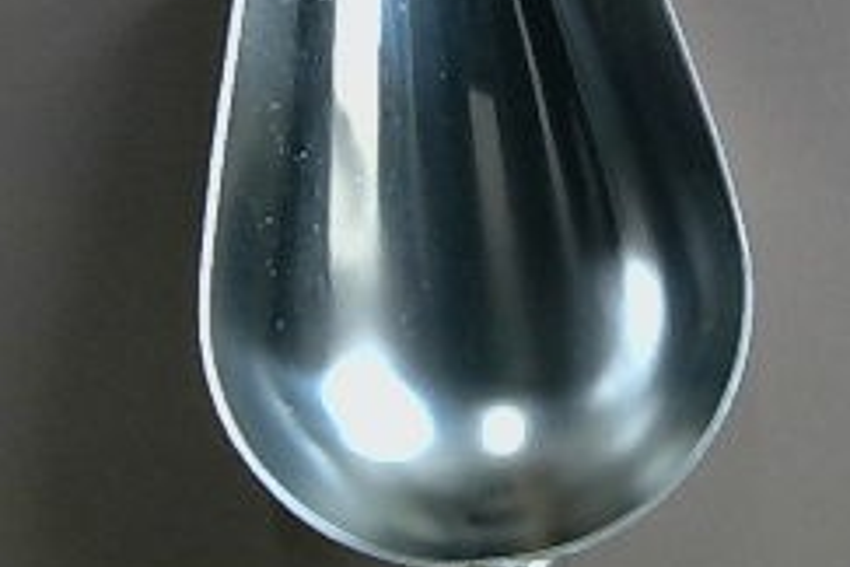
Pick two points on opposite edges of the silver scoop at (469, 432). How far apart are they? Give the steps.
True span ~ 8.3 cm
Edge pixels: (229, 432), (715, 432)
Span in pixels = 715 - 229 = 486 px
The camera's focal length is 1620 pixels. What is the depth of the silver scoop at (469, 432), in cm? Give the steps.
Distance = focal length * true span / span in pixels = 1620 * 8.3 / 486 = 27.7 cm
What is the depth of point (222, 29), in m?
0.326
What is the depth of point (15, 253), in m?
0.322
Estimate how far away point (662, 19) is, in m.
0.303
